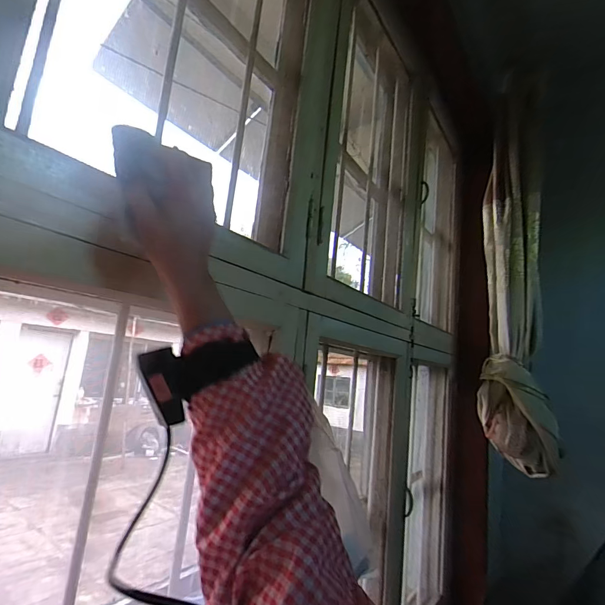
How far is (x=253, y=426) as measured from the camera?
303mm

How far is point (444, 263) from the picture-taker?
1.408 m

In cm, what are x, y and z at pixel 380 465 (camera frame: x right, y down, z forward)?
(20.2, 42.3, 94.2)

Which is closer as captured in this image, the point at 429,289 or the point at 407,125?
the point at 407,125

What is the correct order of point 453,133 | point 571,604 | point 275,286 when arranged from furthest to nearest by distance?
point 453,133 → point 571,604 → point 275,286

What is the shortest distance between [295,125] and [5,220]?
1.591 ft

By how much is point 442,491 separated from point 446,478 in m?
0.049

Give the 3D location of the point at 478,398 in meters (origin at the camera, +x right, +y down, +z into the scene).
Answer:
(0.567, 0.310, 1.173)

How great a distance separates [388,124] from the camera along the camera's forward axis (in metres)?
1.106

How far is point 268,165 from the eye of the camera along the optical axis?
0.682 meters

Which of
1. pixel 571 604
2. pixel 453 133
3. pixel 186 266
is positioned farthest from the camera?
pixel 453 133

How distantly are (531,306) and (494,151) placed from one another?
23.39 inches

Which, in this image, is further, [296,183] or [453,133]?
[453,133]

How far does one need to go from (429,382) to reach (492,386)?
0.607 ft

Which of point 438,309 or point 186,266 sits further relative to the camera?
point 438,309

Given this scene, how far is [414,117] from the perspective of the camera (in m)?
1.124

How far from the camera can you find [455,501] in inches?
48.65

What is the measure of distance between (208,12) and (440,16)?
3.205 feet

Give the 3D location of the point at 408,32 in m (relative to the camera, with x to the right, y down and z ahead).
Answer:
(0.369, -0.942, 1.269)

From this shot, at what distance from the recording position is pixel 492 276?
128.3cm

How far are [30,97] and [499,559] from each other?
163.3 centimetres

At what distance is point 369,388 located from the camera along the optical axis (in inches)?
38.85

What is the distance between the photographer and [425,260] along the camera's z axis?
1.238 meters
